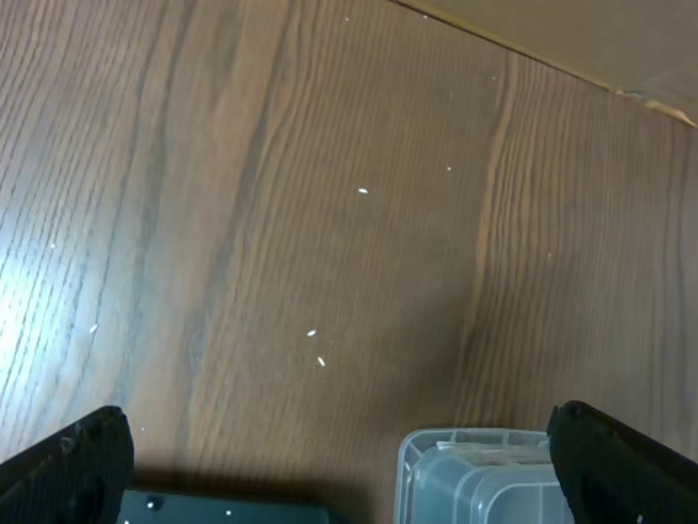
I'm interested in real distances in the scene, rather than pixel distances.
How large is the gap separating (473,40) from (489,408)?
305mm

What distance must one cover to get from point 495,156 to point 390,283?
144 millimetres

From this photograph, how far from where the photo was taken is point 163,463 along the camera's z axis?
0.296 meters

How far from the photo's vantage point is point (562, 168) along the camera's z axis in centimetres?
41.7

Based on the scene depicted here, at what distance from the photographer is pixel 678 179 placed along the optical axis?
0.460m

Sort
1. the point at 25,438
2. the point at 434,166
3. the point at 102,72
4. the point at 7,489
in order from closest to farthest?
1. the point at 7,489
2. the point at 25,438
3. the point at 102,72
4. the point at 434,166

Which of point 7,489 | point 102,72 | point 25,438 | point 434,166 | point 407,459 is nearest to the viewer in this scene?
point 7,489

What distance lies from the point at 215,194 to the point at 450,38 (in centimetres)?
23.6

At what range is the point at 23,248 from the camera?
0.285m

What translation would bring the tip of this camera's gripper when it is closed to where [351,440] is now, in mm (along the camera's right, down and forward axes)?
(5, 93, 240)

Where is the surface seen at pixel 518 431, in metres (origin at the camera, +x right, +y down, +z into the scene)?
(0.133, 0.134, 0.374)

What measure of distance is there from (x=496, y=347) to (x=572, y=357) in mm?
74

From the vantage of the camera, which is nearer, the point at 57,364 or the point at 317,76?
the point at 57,364

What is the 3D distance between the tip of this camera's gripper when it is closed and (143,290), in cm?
24.6

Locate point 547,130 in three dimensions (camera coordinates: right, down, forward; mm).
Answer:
(174, -115, 417)

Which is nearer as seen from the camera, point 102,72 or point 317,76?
point 102,72

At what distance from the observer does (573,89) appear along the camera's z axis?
43.0 cm

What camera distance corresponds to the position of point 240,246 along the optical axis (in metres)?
0.326

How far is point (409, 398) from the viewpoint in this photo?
35.2 cm

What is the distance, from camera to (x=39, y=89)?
0.297 meters

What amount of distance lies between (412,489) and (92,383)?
0.228m

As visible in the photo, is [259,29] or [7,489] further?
[259,29]

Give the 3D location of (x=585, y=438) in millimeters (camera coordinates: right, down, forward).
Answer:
(43, 32, 86)

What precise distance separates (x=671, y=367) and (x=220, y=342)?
0.401m

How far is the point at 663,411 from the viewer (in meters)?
0.427

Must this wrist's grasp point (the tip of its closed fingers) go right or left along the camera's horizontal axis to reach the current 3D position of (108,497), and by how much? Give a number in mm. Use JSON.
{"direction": "left", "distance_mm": 41}

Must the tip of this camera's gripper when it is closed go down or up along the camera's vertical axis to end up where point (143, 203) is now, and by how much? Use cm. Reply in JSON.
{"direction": "up", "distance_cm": 7.3}
